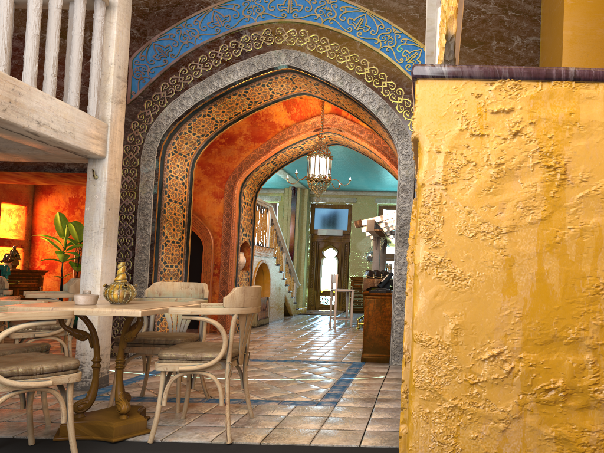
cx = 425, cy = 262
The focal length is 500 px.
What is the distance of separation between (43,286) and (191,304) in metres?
8.81

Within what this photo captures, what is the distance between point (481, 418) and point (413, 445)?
0.78ft

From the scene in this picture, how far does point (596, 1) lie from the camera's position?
6240 mm

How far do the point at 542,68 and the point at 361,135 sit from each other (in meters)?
9.44

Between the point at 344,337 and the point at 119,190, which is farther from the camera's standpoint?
the point at 344,337

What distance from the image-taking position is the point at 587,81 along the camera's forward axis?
1.66 m

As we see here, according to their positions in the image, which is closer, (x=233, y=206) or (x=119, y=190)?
(x=119, y=190)

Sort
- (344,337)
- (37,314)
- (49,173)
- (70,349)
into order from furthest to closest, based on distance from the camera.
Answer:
1. (344,337)
2. (49,173)
3. (70,349)
4. (37,314)

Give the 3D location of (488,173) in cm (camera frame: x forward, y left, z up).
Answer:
(166, -21, 29)

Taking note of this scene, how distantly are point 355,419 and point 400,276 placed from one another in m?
3.10

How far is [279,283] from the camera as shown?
552 inches

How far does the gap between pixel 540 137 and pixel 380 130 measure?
671 centimetres

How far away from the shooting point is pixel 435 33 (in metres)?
3.27

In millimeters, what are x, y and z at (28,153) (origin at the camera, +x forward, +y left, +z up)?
(5211, 4112, 1135)

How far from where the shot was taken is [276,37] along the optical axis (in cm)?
756

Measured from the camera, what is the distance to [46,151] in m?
5.17

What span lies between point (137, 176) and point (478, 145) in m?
7.41

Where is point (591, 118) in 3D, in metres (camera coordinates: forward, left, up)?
(1.66, -0.55, 0.48)

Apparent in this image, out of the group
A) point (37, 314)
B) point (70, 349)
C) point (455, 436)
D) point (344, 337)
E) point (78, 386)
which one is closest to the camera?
point (455, 436)

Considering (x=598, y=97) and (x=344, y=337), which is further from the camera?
(x=344, y=337)

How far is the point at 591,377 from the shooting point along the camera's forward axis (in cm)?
163

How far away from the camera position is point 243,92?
7858mm

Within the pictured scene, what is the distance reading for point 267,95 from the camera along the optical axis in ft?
27.2
